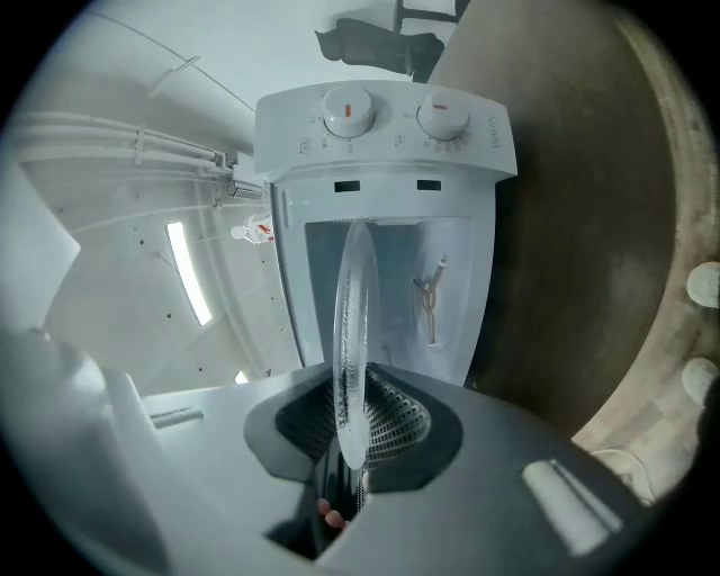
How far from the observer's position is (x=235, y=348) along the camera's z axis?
296.4 cm

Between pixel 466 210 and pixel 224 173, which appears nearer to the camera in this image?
pixel 466 210

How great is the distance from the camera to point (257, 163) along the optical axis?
11.2cm

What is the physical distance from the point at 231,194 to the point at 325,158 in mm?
3374

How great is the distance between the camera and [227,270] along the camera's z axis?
258.4 cm

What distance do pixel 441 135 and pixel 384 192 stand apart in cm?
7.1

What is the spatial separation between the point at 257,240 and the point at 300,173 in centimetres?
29.7

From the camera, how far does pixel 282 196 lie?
0.484 ft

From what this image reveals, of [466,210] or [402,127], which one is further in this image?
[466,210]

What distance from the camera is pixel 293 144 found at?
109mm

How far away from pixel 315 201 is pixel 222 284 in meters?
3.514

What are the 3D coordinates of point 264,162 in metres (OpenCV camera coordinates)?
(-0.079, -0.099, 0.112)

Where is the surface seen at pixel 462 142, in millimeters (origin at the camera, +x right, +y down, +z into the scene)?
(88, -122, 109)

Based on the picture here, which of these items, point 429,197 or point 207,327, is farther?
point 207,327

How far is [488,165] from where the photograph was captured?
115 millimetres

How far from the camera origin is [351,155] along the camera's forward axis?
0.380 ft

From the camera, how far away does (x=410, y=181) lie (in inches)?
5.72

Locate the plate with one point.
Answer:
[352,339]
